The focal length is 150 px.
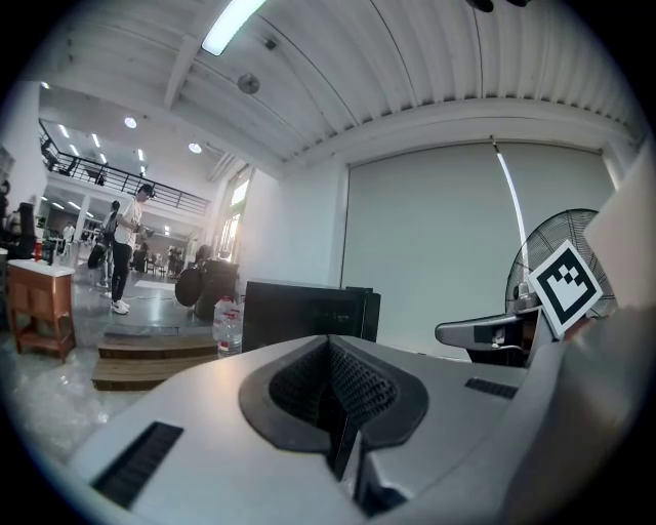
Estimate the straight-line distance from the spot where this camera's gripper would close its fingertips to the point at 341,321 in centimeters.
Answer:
48.4

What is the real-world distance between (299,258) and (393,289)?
3.888 feet

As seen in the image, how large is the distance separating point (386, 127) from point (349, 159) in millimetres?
684

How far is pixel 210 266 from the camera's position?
6.657ft

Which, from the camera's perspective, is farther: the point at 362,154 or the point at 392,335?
the point at 362,154

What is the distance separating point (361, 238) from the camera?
71.50 inches

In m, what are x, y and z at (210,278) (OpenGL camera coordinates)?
(-1.801, -0.260, -2.033)

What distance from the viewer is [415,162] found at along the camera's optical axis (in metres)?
1.549

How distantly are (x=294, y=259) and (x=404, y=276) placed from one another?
1357 mm

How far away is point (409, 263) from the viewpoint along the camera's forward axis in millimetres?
1472

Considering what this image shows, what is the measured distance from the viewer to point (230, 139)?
167.1cm

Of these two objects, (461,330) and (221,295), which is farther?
(221,295)

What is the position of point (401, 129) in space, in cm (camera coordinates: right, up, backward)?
(87.5, 158.7, -142.9)

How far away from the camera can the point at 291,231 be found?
7.190ft

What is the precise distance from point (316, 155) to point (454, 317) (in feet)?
8.913

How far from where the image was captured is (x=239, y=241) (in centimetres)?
323.0

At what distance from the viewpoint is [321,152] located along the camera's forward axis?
2.040 m

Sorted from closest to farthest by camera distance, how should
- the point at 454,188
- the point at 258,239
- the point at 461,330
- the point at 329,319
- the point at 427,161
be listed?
the point at 461,330, the point at 329,319, the point at 454,188, the point at 427,161, the point at 258,239

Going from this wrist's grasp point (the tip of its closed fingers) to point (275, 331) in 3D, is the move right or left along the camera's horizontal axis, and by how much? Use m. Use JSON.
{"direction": "left", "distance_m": 0.162}

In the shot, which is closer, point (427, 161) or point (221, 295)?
point (427, 161)

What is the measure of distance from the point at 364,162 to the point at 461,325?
236.1 centimetres

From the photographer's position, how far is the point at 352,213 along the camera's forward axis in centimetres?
194.2

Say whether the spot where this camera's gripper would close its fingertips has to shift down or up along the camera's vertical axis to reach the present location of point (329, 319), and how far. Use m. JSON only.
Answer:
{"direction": "down", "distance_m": 0.146}

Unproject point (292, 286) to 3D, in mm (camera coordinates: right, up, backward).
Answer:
(-106, -75, -448)

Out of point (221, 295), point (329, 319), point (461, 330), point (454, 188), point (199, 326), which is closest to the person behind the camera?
point (461, 330)

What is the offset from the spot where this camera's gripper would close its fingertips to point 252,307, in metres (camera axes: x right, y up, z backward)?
(-0.214, -0.071, -0.279)

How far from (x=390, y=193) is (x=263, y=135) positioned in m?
2.068
